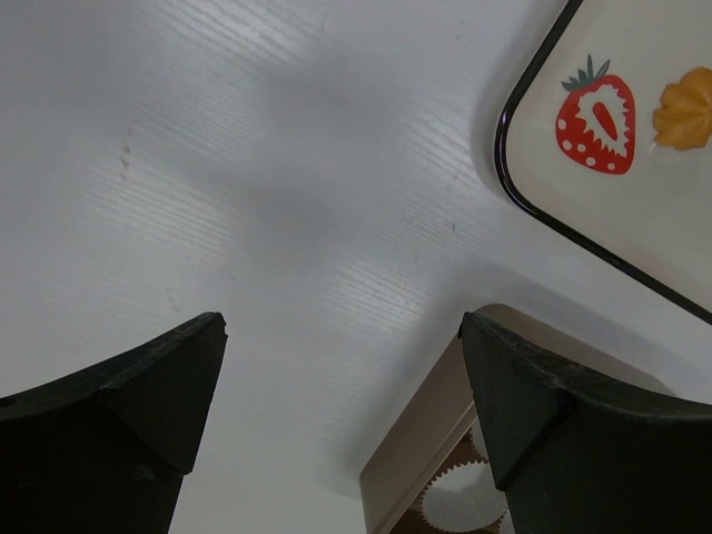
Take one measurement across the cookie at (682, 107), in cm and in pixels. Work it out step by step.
Real span ≈ 4.0 cm
Opposite edges: (682, 77), (682, 150)
Span in the image = 150 − 77 = 73 px
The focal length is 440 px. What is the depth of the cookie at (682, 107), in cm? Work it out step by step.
Depth = focal length × real span / span in the image = 440 × 4.0 / 73 = 24.1 cm
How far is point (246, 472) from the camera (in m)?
0.31
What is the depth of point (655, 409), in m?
0.07
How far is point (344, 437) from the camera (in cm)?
31.0
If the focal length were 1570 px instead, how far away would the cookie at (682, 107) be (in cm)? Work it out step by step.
Depth = focal length × real span / span in the image = 1570 × 4.0 / 73 = 86.0 cm
